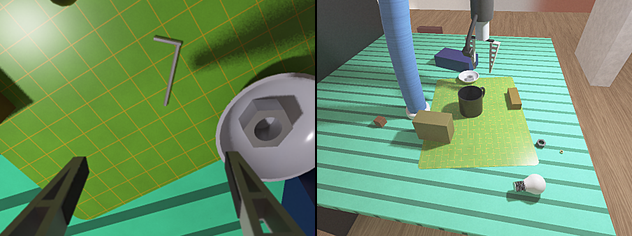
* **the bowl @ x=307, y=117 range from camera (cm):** 21.4
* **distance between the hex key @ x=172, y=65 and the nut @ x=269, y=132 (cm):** 9.0
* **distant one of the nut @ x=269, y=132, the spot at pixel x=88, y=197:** spot at pixel x=88, y=197
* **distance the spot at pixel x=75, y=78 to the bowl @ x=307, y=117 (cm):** 17.9
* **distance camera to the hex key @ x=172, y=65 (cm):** 19.9
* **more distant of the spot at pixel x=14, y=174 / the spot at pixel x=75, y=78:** spot at pixel x=14, y=174
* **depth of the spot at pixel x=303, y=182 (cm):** 21.7
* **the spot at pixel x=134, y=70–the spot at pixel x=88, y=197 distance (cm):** 13.7
